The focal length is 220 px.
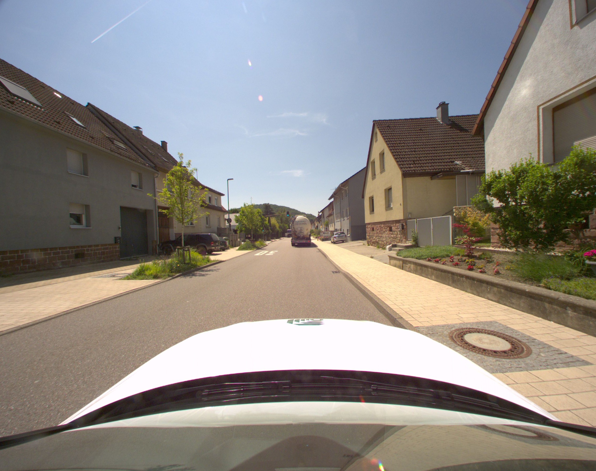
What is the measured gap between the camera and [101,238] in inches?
520

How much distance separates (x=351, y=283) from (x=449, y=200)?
9930mm

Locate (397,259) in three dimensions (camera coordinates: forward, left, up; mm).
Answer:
(8259, -3517, -931)

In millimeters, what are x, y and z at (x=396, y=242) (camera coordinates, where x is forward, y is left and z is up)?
(14329, -6073, -528)

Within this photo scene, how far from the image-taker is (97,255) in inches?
515

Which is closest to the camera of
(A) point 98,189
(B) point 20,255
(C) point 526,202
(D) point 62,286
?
(C) point 526,202

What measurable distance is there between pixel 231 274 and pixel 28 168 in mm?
10173

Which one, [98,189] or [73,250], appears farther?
[98,189]

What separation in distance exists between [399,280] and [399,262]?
204 cm

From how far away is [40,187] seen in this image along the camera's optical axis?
1022cm

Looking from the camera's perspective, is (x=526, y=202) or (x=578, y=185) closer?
(x=578, y=185)

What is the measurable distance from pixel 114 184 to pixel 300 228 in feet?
56.7

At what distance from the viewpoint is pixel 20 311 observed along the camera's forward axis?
4716mm

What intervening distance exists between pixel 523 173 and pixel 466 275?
249cm

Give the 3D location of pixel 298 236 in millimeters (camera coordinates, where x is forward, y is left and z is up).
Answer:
(27348, 458, -316)

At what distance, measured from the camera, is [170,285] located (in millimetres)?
7283

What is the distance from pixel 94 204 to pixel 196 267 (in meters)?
7.94

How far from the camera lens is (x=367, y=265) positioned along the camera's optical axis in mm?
9588

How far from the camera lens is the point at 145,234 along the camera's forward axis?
692 inches

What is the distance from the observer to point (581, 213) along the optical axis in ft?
13.3

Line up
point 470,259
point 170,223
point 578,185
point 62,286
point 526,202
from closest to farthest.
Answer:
point 578,185, point 526,202, point 470,259, point 62,286, point 170,223

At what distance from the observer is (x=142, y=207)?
653 inches
